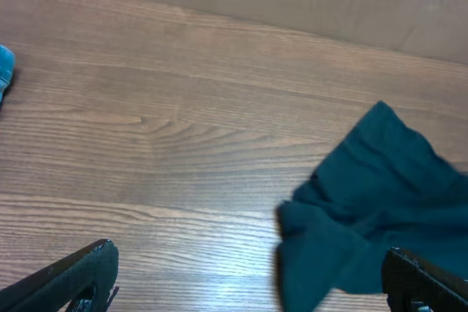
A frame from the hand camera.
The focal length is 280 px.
[INFO] the cloth at pixel (385, 198) left or right of hand: right
[INFO] the cloth at pixel (385, 198) camera range: 15.8 inches
